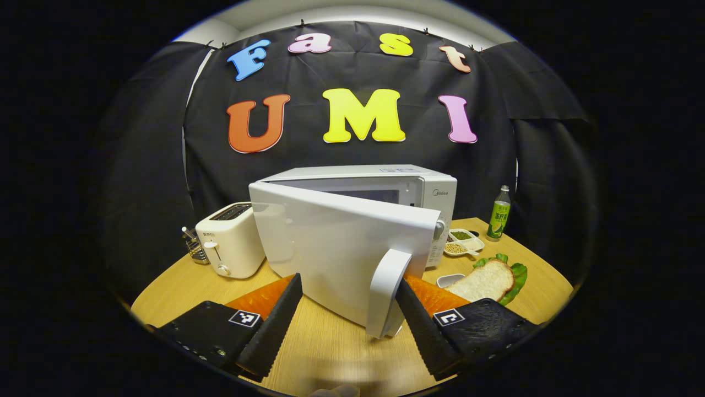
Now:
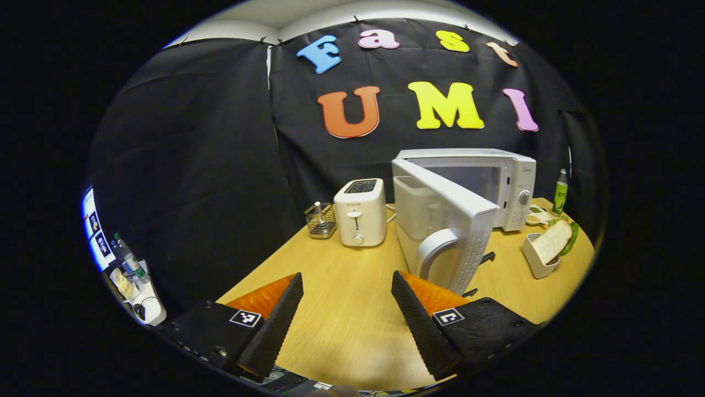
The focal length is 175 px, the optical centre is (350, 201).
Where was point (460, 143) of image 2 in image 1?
[373, 158]
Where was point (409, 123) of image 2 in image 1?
[316, 136]
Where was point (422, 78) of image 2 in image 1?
[341, 85]
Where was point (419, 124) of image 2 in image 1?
[326, 138]
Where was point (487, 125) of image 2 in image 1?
[409, 137]
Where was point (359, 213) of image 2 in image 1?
[215, 244]
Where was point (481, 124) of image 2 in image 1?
[402, 137]
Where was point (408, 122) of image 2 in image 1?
[315, 135]
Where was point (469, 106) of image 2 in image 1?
[390, 115]
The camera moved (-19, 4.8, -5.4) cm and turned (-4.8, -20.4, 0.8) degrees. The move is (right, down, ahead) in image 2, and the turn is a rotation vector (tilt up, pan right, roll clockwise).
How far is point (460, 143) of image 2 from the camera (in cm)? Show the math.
In image 1: (373, 158)
Lens distortion: too large to triangulate
Estimated depth ≈ 67.9 cm
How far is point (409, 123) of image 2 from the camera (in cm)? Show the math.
In image 1: (316, 136)
Lens distortion: too large to triangulate
Estimated depth ≈ 71.2 cm
